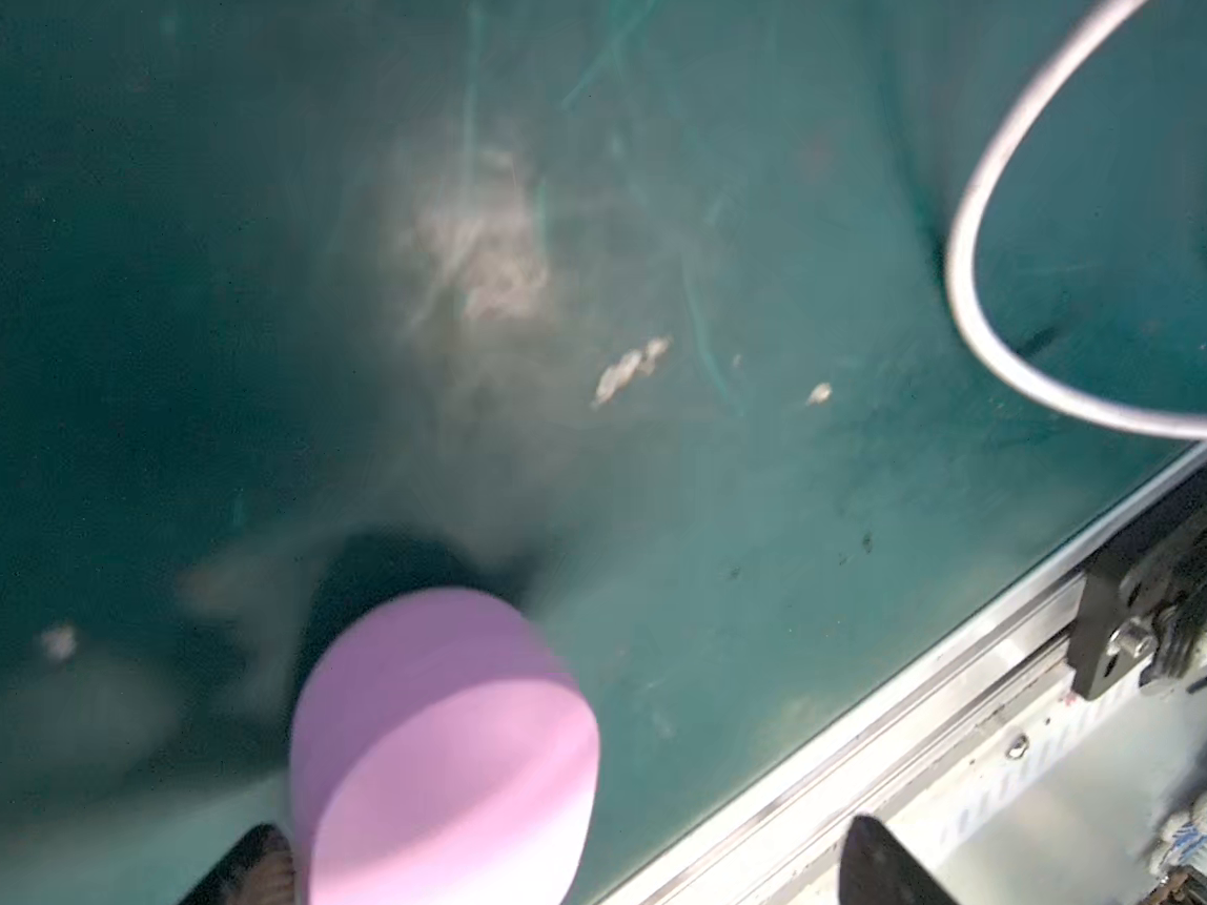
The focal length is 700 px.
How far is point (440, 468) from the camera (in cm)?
9.7
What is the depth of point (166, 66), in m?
0.065
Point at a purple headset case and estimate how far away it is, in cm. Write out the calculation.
Pixel: (438, 797)
Edge pixels: (289, 798), (593, 798)
Apparent span = 593 - 289 = 304 px
Physical span ~ 4.1 cm
Depth = focal length * physical span / apparent span = 700 * 4.1 / 304 = 9.4 cm
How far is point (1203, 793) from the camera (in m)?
0.454
